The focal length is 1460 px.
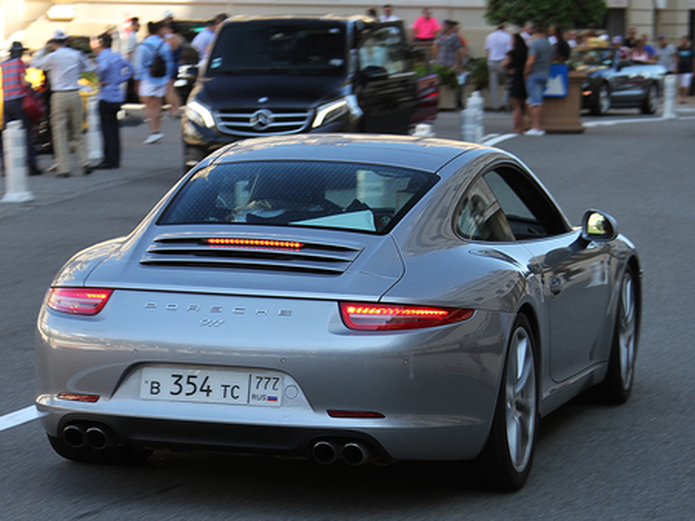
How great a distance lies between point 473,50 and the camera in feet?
142

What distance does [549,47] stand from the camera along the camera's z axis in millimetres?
25943

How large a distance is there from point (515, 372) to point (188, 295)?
1.32 m

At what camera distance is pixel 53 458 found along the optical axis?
605cm

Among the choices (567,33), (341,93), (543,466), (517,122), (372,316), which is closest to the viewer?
(372,316)

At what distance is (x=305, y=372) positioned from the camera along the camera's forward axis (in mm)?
4958

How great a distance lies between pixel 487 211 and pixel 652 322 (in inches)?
159

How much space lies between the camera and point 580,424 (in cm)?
691

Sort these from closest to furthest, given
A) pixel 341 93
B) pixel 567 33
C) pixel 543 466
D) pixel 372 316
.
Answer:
pixel 372 316
pixel 543 466
pixel 341 93
pixel 567 33

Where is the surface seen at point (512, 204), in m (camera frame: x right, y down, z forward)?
(0.74, -0.25, 6.56)

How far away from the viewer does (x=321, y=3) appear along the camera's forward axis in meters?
43.3

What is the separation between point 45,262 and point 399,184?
7037mm

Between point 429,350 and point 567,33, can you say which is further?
point 567,33

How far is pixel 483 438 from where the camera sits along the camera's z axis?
5.29 metres

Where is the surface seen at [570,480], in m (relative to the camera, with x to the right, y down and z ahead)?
(0.89, 0.87, 5.81)

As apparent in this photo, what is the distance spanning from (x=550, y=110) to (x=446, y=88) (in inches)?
205

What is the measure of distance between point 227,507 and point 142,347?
0.68 metres

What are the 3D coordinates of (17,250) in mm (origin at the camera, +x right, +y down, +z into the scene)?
(-2953, -90, 13084)

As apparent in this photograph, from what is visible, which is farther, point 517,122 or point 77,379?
point 517,122

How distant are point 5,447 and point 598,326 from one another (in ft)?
9.08

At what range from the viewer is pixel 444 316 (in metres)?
5.10

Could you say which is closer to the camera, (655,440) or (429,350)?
(429,350)

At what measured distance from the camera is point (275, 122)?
1675cm
